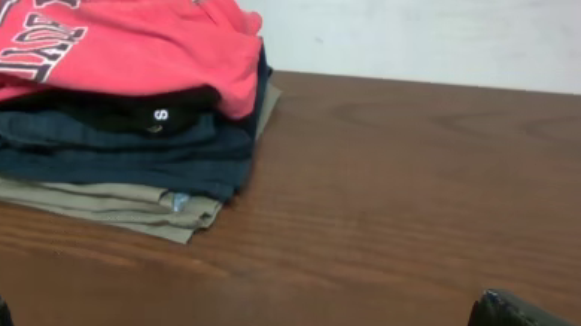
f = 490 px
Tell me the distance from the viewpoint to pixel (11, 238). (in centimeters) roughly 32.2 centimeters
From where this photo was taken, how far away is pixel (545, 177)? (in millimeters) roughly 458 millimeters
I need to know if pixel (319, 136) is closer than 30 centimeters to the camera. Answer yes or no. no
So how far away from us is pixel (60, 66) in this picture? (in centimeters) roughly 31.2 centimeters
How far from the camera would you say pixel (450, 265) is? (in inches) roughly 13.8 inches
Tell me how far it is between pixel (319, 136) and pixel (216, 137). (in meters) roughly 0.147 meters
